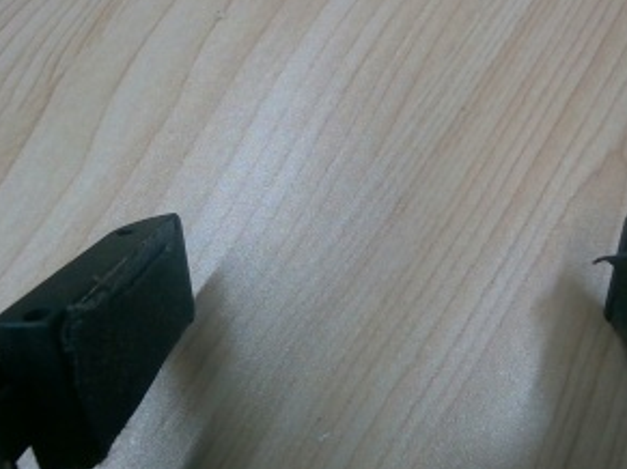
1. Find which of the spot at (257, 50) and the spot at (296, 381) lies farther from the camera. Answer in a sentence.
For the spot at (257, 50) versus the spot at (296, 381), the deeper object is the spot at (257, 50).
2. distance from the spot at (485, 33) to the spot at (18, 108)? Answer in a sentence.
The spot at (485, 33) and the spot at (18, 108) are 13 centimetres apart.
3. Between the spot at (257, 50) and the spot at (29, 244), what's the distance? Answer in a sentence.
Between the spot at (257, 50) and the spot at (29, 244), the distance is 7 centimetres.
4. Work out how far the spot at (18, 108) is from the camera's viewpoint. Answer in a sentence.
The scene depth at the spot at (18, 108) is 13 centimetres.
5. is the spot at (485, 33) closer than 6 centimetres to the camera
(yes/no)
no
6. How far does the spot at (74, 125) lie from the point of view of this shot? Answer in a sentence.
The spot at (74, 125) has a depth from the camera of 13 centimetres.
